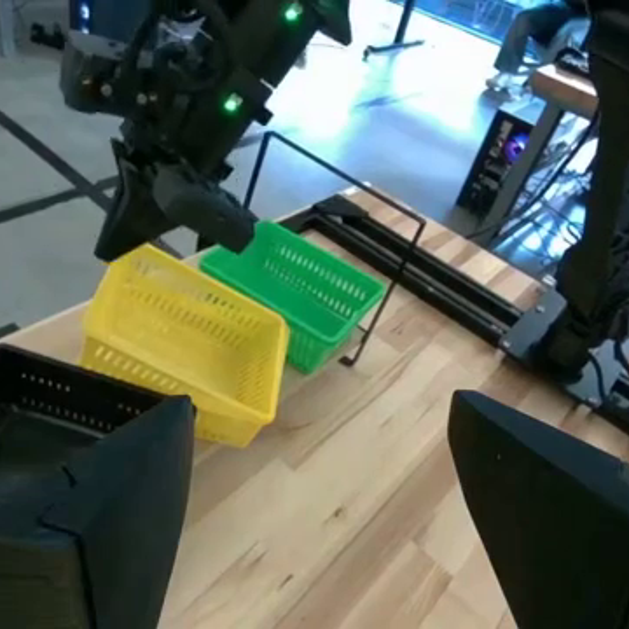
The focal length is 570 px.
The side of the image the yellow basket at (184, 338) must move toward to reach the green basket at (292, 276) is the right.
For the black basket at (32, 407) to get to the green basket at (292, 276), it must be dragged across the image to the right.
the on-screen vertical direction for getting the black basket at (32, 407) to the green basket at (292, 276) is up
